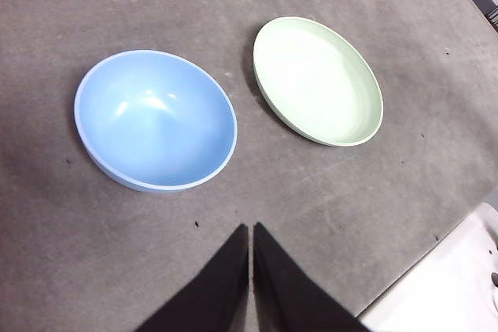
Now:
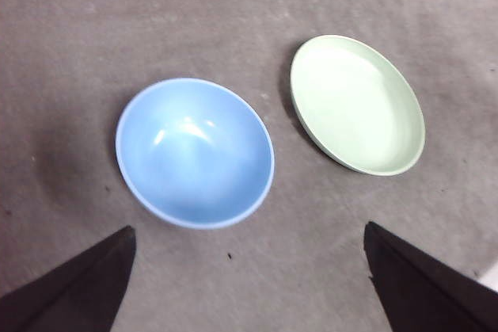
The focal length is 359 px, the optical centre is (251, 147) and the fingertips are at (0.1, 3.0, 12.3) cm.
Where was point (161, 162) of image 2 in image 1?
[122, 132]
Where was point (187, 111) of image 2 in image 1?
[148, 83]
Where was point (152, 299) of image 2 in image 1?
[118, 266]
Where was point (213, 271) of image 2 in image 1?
[180, 238]
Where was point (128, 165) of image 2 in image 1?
[89, 133]
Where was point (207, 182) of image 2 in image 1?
[171, 152]
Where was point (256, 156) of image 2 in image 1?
[219, 126]
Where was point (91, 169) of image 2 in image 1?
[51, 143]
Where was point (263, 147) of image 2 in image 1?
[226, 117]
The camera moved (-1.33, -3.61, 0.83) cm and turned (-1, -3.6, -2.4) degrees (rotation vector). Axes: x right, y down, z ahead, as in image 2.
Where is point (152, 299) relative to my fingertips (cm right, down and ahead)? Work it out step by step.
Same point in image 1: (118, 266)
Lens distortion: small
Corrected for the turn = (118, 266) rotated by (1, 3.6, 2.4) degrees = (139, 252)
Shift in y = 252 − 299 = -47 px
Pixels from centre = 252 − 147 = 105 px
Depth = (focal length × move down − pixels from centre × move ahead) / shift = (359 × (-3.61) − 105 × 0.83) / (-47) = (-1295.99 − 87.15) / (-47) = -1383.14 / (-47) = 29.4 cm
Right of the camera = (x − centre x) × depth / focal length = (152 − 251) × 29.4 / 359 = -8.1 cm
Down from the camera = (y − centre y) × depth / focal length = (299 − 147) × 29.4 / 359 = 12.4 cm
From the fingertips = (right, down, depth) − fingertips = (-8.1, 12.4, 29.4) − (0.1, 3.0, 12.3) = (-8.2, 9.4, 17.1) cm
Between the fingers? no
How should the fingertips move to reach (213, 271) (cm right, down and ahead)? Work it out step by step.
Same point in image 1: (180, 238)
Lens distortion: small
Corrected for the turn = (180, 238) rotated by (1, 3.6, 2.4) degrees = (200, 228)
Shift in y = 228 − 271 = -43 px
Pixels from centre = 228 − 147 = 81 px
Depth = (focal length × move down − pixels from centre × move ahead) / shift = (359 × (-3.61) − 81 × 0.83) / (-43) = (-1295.99 − 67.23) / (-43) = -1363.22 / (-43) = 31.7 cm
Right of the camera = (x − centre x) × depth / focal length = (213 − 251) × 31.7 / 359 = -3.4 cm
Down from the camera = (y − centre y) × depth / focal length = (271 − 147) × 31.7 / 359 = 10.9 cm
From the fingertips = (right, down, depth) − fingertips = (-3.4, 10.9, 31.7) − (0.1, 3.0, 12.3) = (-3.5, 7.9, 19.4) cm
Between the fingers? no
